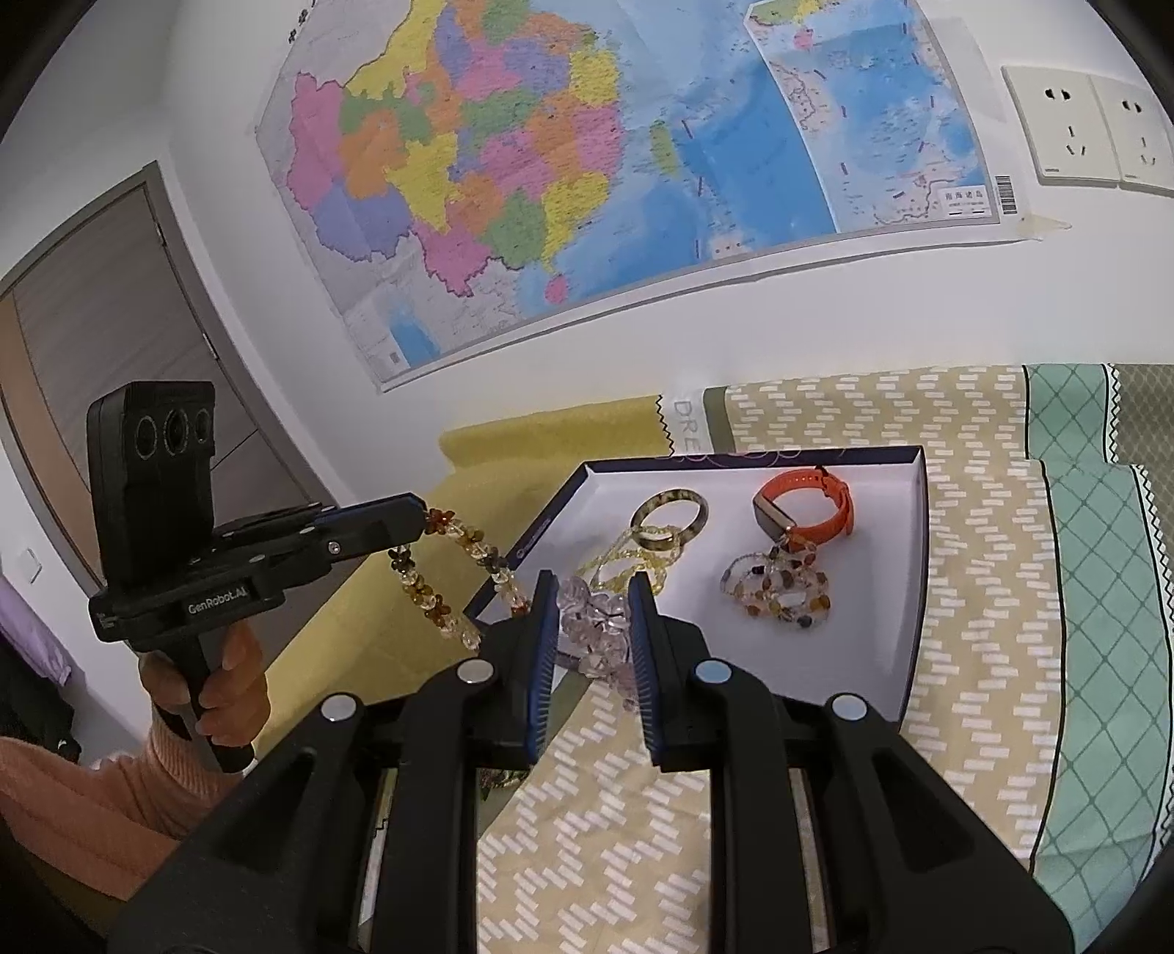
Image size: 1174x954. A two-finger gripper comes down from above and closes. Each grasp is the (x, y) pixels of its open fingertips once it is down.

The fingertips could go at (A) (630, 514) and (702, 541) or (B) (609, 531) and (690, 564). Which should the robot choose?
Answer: A

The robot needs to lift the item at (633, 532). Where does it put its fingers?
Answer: [[624, 521], [712, 530]]

